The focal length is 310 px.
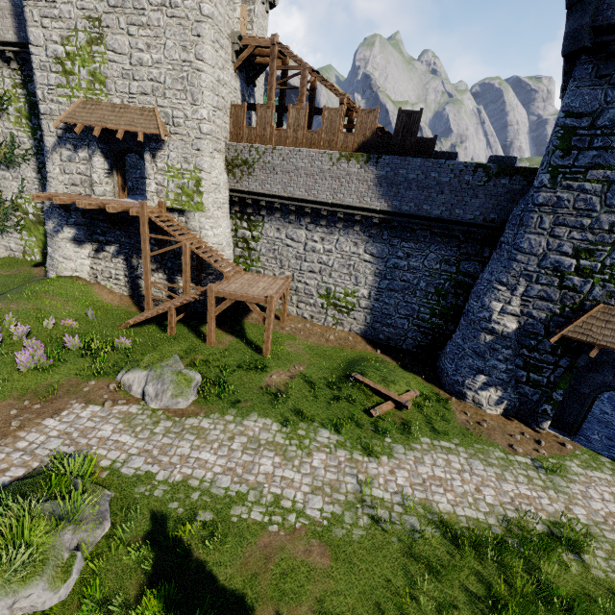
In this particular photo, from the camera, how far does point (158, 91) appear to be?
624 inches

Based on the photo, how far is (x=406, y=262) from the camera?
16.8 metres

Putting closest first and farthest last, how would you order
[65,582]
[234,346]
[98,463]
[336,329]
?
[65,582], [98,463], [234,346], [336,329]

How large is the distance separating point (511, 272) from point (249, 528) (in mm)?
13359

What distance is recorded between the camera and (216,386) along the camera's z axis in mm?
12562

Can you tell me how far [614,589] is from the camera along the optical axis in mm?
7711

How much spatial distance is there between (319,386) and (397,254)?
8.31m

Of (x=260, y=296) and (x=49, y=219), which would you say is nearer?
(x=260, y=296)

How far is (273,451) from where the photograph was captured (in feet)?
34.2

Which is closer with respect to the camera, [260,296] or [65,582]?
[65,582]

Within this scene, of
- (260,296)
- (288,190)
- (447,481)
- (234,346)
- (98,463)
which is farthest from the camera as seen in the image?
(288,190)

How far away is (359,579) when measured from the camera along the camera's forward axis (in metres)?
7.21

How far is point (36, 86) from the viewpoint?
16.6 meters

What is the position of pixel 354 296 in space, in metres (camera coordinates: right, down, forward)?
(2.80, -0.66, 18.45)

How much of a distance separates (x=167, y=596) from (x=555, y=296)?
15.4 m

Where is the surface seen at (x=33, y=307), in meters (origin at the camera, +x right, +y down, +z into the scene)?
(-14.05, -0.02, 15.75)

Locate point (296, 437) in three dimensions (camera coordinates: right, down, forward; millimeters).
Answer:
(-397, 4678, 11047)

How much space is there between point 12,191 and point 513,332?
107ft

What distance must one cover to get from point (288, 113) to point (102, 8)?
995cm

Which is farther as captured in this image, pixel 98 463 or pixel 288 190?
pixel 288 190

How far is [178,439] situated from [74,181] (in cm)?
1691

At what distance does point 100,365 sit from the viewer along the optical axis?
44.3 ft

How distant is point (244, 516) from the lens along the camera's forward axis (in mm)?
8250
